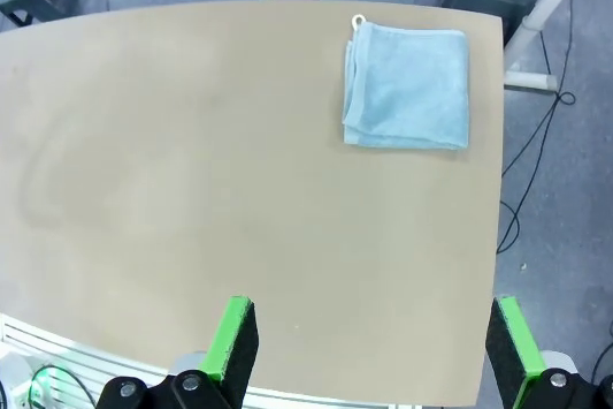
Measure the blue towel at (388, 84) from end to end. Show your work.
Physical size ≈ 17.3 cm
Edge pixels: (345, 83), (467, 88)
Size in the image = √((467 - 345)² + (88 - 83)²) = 122 px
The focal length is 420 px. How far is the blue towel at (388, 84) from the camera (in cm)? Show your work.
Distance = focal length × physical size / size in the image = 420 × 17.3 / 122 = 59.6 cm
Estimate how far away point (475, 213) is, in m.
0.574
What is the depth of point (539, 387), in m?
0.085
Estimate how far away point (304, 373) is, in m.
0.565
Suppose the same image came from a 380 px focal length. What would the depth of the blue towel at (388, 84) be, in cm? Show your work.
Distance = focal length × physical size / size in the image = 380 × 17.3 / 122 = 53.9 cm
